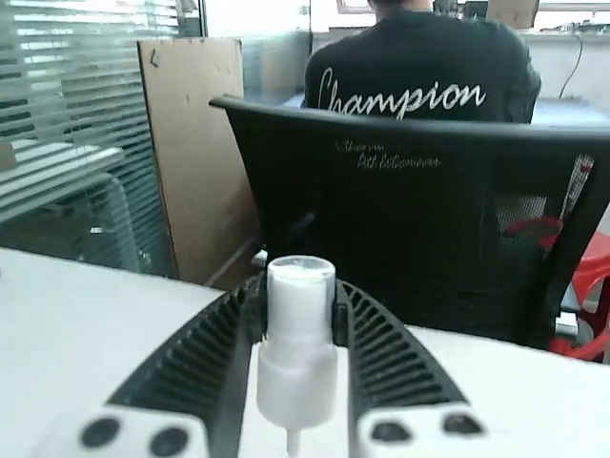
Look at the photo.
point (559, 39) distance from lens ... 155.5 centimeters
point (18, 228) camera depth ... 82.9 centimeters
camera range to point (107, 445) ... 7.1 centimeters
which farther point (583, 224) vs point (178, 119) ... point (178, 119)
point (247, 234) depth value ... 141.2 centimeters
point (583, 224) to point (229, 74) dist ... 100.5 centimeters
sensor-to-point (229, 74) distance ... 123.7 centimeters
